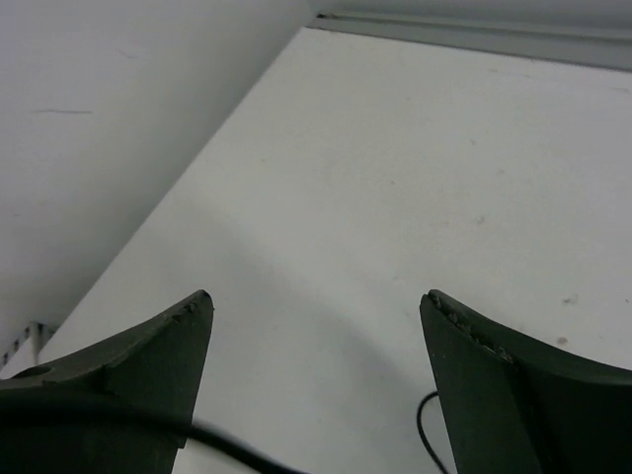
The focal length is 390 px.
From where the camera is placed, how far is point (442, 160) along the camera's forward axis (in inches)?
14.00

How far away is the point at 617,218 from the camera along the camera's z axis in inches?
10.03

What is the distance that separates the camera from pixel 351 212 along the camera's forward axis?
1.278 feet

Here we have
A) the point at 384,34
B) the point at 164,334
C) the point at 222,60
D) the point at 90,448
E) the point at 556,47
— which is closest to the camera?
the point at 90,448

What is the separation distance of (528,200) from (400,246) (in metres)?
0.107

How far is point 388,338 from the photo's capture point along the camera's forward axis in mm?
308

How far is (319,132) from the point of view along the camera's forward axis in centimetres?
47.6

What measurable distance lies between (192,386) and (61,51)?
62.1cm

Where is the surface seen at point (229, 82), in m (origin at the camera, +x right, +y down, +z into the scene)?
(-0.158, -0.278, 0.681)

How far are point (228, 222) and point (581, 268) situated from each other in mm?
381

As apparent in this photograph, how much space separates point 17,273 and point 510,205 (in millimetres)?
748

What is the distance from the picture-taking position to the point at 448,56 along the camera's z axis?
16.27 inches

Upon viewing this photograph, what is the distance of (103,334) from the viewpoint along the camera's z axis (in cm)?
54.7

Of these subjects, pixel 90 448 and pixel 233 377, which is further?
pixel 233 377

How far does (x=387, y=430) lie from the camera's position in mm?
277

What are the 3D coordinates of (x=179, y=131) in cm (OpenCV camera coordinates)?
(-24.5, -18.9, 67.6)

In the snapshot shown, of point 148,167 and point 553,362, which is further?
point 148,167

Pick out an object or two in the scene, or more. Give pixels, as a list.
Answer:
- cable strand (228, 449)
